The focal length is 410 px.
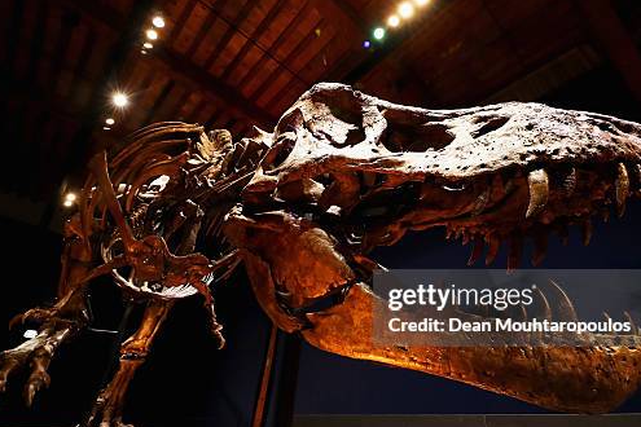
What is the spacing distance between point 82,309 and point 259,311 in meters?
3.59

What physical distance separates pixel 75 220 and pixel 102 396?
7.21 ft

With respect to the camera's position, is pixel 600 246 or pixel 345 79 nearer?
pixel 600 246

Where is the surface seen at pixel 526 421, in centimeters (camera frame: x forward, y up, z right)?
(364, -181, 178)

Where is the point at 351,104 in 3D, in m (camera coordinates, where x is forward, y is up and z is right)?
(2.05, 0.54, 0.15)

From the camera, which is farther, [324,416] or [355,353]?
[324,416]

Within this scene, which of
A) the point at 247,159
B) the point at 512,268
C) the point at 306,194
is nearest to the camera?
the point at 512,268

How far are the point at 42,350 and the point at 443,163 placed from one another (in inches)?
141

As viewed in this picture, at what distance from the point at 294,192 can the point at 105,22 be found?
157 inches

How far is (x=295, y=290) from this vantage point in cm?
165

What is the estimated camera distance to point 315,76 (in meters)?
4.88

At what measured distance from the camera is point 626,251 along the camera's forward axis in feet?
12.3

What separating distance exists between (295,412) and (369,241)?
472 centimetres

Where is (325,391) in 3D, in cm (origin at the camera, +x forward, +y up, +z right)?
(541, -235, 6)

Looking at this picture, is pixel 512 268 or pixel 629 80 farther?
pixel 629 80

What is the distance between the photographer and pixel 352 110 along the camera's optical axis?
2.06 m

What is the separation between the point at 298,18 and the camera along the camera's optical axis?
4.32 metres

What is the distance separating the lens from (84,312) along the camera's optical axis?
3.82 metres

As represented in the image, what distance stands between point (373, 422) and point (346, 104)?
3.92 meters

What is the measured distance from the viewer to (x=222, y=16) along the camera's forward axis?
4377 millimetres

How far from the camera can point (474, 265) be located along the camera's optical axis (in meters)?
4.32

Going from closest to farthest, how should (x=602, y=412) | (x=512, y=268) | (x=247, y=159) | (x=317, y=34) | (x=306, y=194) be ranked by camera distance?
1. (x=602, y=412)
2. (x=512, y=268)
3. (x=306, y=194)
4. (x=247, y=159)
5. (x=317, y=34)

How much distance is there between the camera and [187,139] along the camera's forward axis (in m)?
3.89
